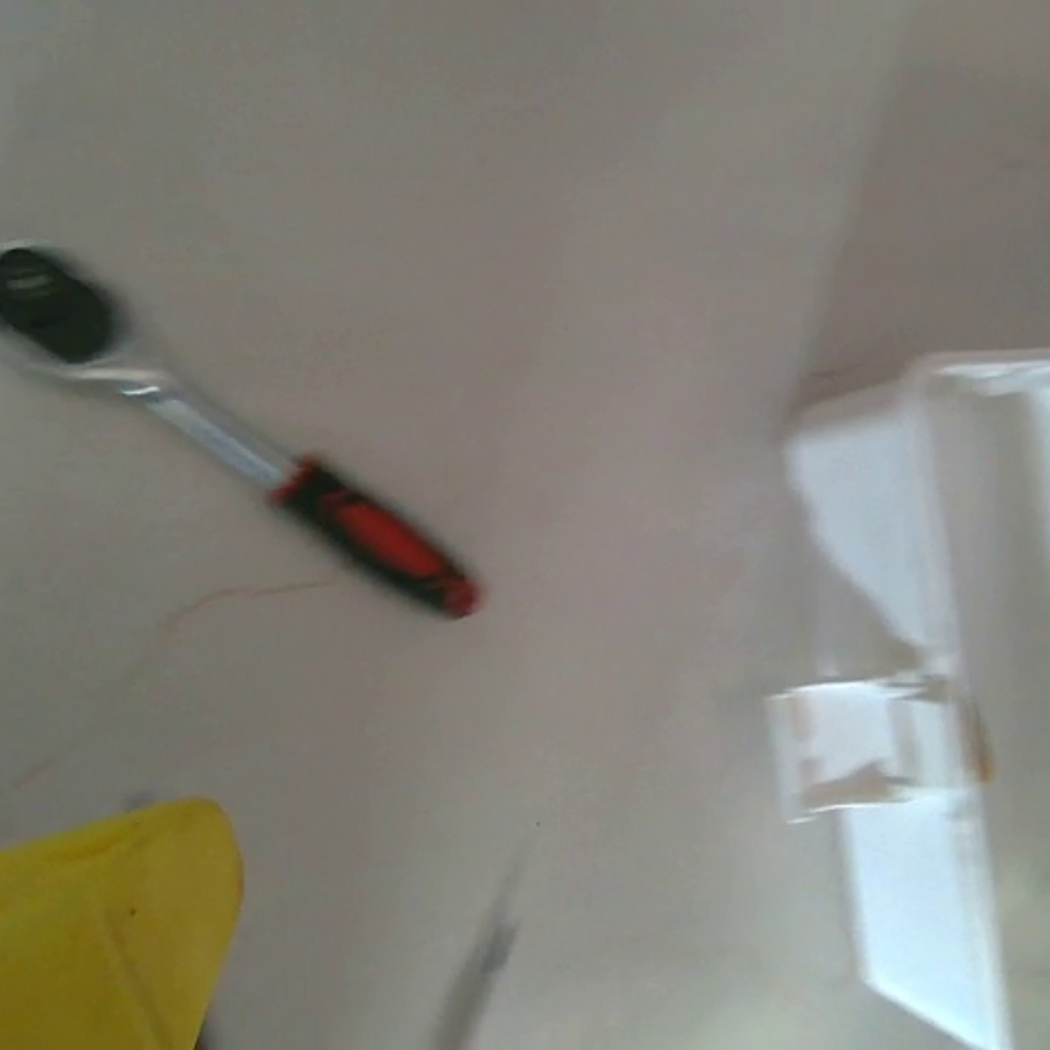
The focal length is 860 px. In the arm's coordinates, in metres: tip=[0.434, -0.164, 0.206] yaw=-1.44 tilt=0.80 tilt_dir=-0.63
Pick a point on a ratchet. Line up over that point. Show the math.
Ratchet: at (239, 438)
Going straight down, the gripper lands at: (299, 704)
Gap right in the image ≈ -0.018 m
Gap up in the image ≈ 0.075 m
Image right, in the arm's axes = (cos(yaw), sin(yaw)) = (cos(-1.44), sin(-1.44)) = (0.130, -0.991)
Image up, in the arm's axes = (-sin(yaw), cos(yaw)) = (0.991, 0.130)
Move = gap right * image right + gap up * image up = -0.018 * (0.130, -0.991) + 0.075 * (0.991, 0.130) = (0.072, 0.028) m
New position = tip + move = (0.434, -0.164) + (0.072, 0.028) = (0.506, -0.136) m
Distance to move = sqrt(0.072^2 + 0.028^2) = 0.077 m
Lined up before moving (within 0.02 m)? 0.077 >= 0.02, so no
